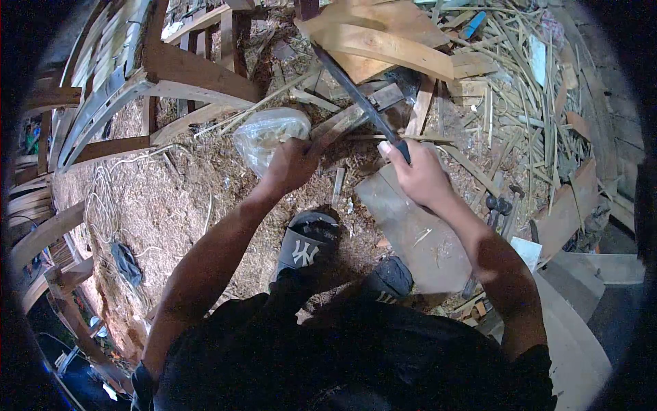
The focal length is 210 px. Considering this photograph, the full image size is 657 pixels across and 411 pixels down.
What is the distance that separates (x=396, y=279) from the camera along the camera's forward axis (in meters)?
0.477

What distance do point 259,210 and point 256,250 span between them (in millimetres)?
264

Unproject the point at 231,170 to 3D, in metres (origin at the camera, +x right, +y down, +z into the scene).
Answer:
(-0.227, -0.094, 0.431)

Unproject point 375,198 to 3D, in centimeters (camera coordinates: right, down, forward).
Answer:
(9.1, -2.9, 43.2)

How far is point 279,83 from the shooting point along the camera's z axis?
39.2 cm

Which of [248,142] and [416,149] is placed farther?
[248,142]

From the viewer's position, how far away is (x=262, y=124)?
35.0 centimetres

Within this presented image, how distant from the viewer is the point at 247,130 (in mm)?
355

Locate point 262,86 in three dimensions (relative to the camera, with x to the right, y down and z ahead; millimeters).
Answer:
(-154, -279, 390)

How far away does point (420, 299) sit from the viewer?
513 millimetres

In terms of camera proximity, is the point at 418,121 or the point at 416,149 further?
the point at 418,121

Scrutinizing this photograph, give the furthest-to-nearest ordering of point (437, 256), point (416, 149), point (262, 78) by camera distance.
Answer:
point (437, 256), point (262, 78), point (416, 149)

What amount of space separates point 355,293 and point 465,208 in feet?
1.178

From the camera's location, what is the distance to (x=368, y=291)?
512mm

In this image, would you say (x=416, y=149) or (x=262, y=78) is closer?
(x=416, y=149)

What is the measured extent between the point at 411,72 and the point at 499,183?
352 mm

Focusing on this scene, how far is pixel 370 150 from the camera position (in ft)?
1.382

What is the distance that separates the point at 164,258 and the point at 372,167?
72.3 centimetres

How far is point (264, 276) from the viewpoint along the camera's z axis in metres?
0.545

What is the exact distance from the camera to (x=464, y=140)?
39.2 cm

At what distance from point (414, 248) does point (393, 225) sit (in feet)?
0.254

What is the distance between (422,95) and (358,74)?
16.2 centimetres

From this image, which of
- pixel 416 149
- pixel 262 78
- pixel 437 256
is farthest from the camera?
pixel 437 256
